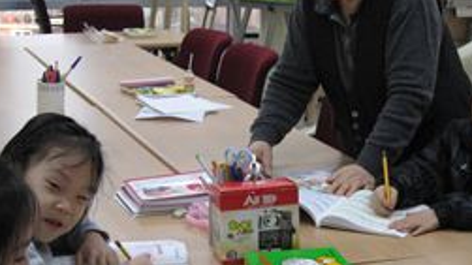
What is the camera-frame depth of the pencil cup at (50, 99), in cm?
333.2
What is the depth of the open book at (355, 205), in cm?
241.4
